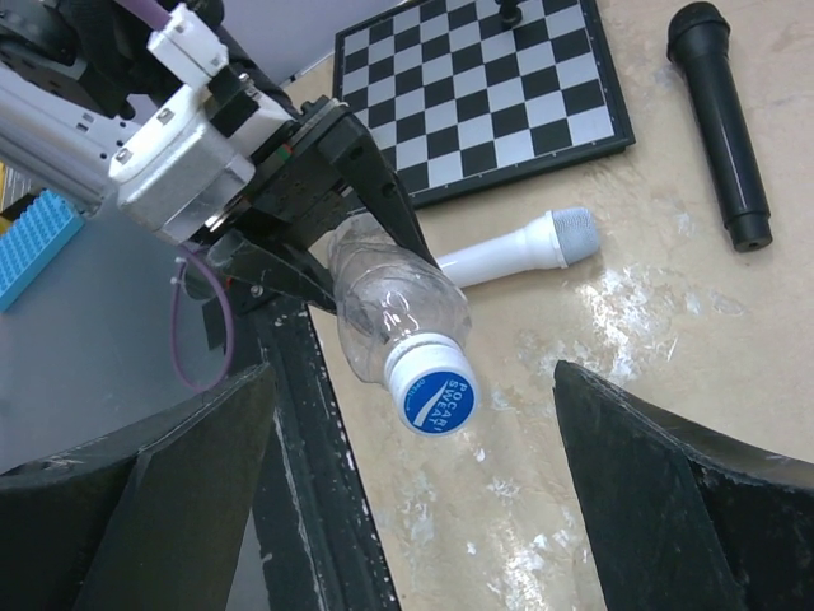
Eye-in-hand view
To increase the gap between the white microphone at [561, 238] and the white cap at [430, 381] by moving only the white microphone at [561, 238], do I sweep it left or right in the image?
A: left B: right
B: right
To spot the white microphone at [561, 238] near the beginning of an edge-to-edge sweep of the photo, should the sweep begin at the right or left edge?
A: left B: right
B: right
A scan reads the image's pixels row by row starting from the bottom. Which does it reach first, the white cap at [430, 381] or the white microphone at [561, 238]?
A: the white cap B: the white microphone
A: the white cap
